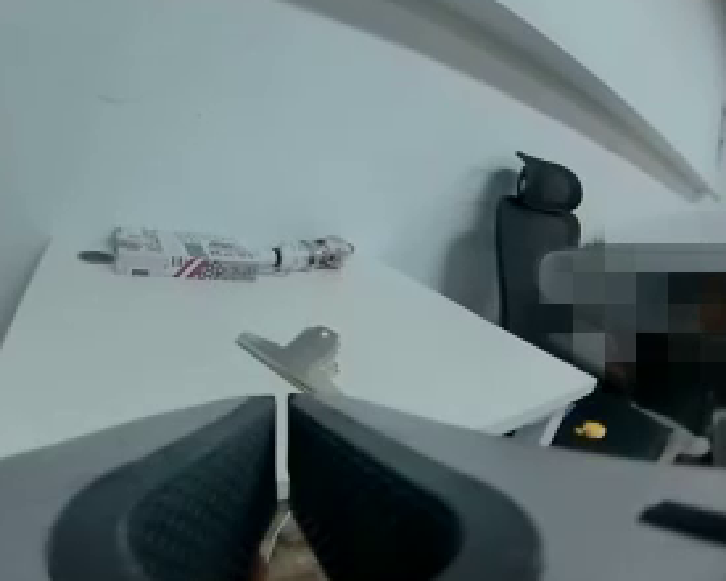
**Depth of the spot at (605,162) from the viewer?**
70.4 inches or so.

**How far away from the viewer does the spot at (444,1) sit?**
Somewhere near 35.3 inches.

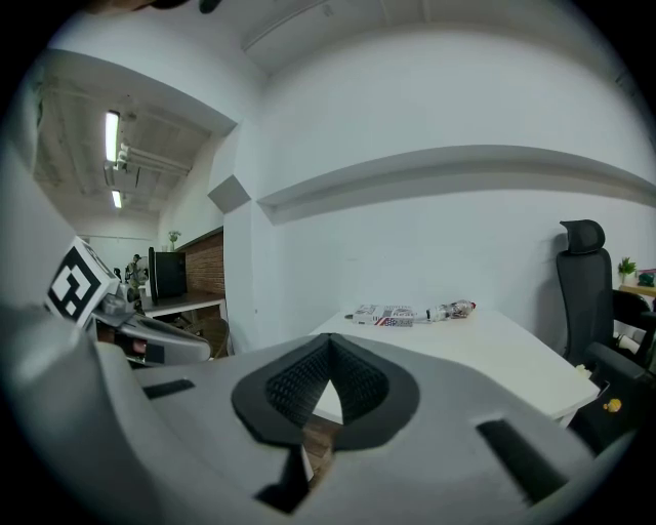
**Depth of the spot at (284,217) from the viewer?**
41.2 inches or so.

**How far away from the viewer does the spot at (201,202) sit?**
Somewhere near 60.4 inches.

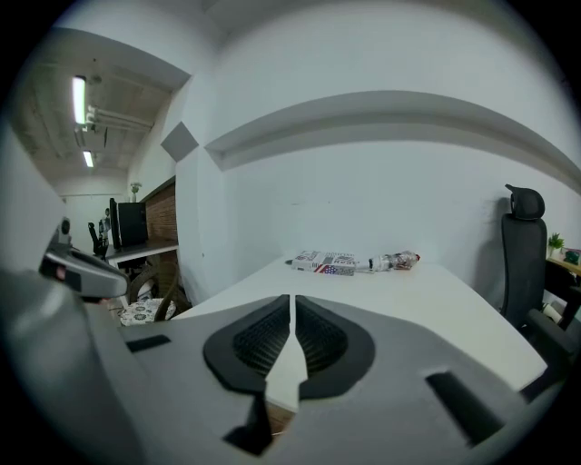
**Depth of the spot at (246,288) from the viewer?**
16.8 inches or so.

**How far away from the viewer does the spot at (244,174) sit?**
Somewhere near 32.5 inches.

